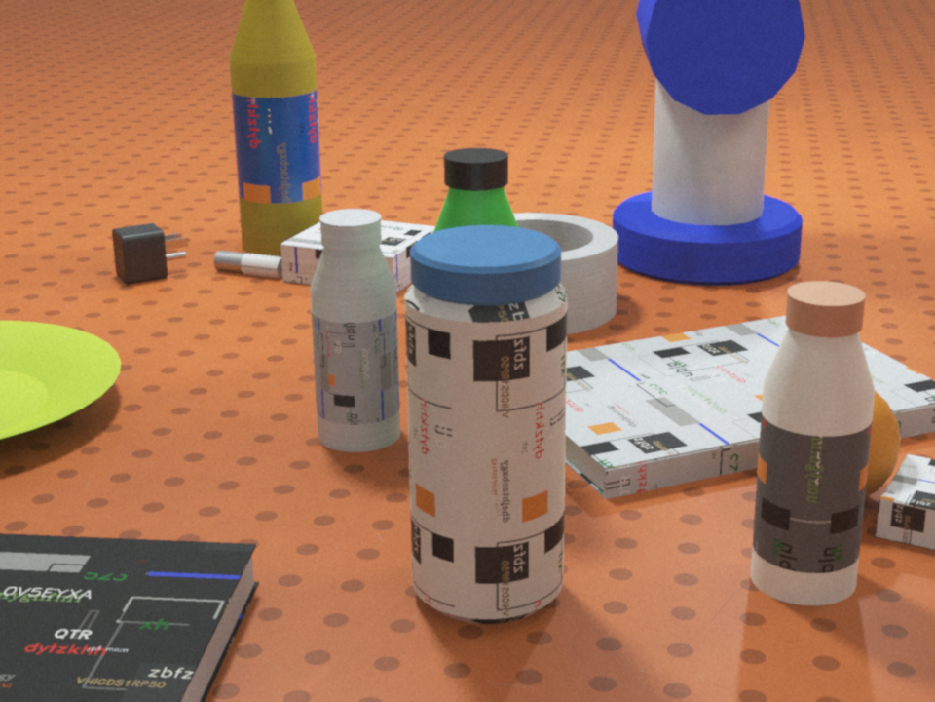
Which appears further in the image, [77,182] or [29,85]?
[29,85]

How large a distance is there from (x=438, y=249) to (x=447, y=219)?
0.406 ft

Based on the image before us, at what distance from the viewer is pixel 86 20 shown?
6.977 feet

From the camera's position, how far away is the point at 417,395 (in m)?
0.571

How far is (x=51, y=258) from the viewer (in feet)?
3.486

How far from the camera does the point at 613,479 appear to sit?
0.697 m

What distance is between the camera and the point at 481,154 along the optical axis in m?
0.684

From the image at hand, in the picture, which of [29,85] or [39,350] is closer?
[39,350]

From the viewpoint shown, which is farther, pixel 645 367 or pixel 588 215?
pixel 588 215

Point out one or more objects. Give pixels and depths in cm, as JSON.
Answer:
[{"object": "jar", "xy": [486, 421], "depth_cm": 55.8}, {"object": "bottle", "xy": [813, 449], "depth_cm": 58.3}]

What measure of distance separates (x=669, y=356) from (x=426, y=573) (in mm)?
279

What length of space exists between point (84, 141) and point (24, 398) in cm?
65.0

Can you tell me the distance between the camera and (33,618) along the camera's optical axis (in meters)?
0.568

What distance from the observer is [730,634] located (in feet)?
1.929

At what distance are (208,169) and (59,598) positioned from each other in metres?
0.769

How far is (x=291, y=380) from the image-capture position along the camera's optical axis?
84.2 centimetres

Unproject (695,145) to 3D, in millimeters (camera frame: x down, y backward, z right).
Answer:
(-136, -984, 152)

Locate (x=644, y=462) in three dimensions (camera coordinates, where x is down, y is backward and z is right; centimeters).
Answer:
(5.3, -70.2, 8.4)
